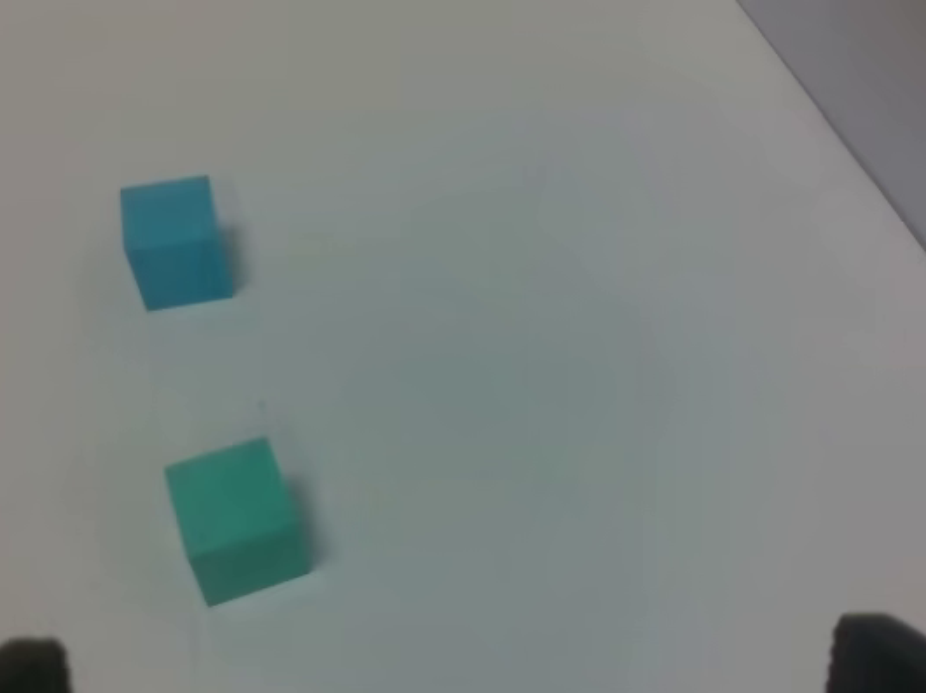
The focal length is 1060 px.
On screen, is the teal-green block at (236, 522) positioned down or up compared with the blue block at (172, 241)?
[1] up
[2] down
2

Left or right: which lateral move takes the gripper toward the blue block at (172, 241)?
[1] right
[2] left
2

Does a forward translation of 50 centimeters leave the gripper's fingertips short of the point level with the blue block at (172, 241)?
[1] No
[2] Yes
1

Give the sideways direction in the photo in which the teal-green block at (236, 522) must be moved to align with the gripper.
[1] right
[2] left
1

